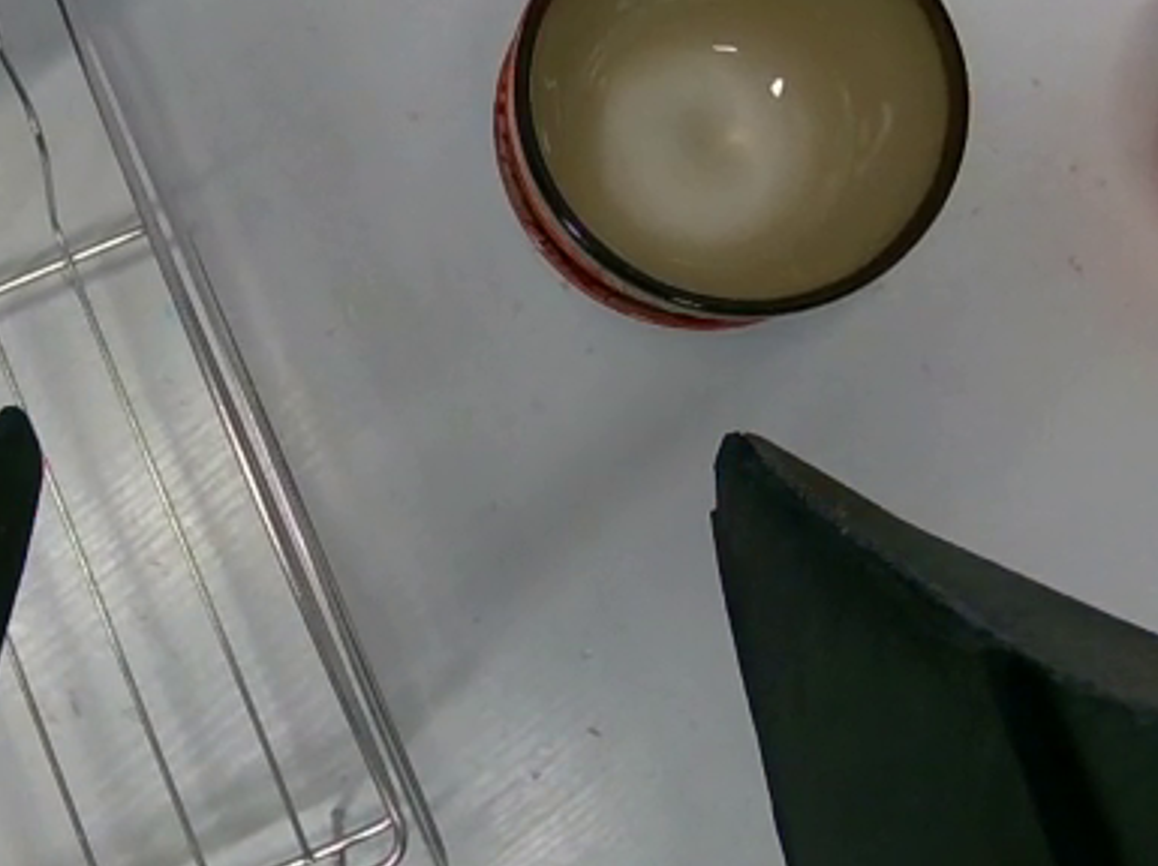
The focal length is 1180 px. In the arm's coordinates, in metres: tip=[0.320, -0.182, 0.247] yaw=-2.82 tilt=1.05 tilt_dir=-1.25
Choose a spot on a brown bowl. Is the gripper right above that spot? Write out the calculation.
Brown bowl: at (735, 103)
Spot straight below the gripper: (395, 495)
Offset right in the picture ≈ 0.098 m
Offset up in the picture ≈ 0.113 m
Picture right, in the arm's axes = (cos(yaw), sin(yaw)) = (cos(-2.82), sin(-2.82)) = (-0.949, -0.316)
Picture up, in the arm's axes = (-sin(yaw), cos(yaw)) = (0.316, -0.949)
Move = offset right × picture right + offset up × picture up = 0.098 × (-0.949, -0.316) + 0.113 × (0.316, -0.949) = (-0.057, -0.138) m
Goal = tip + move = (0.320, -0.182) + (-0.057, -0.138) = (0.263, -0.320) m
Distance to move = √((-0.057)² + (-0.138)²) = 0.149 m
Lined up (within 0.02 m)? 0.149 ≥ 0.02, so no
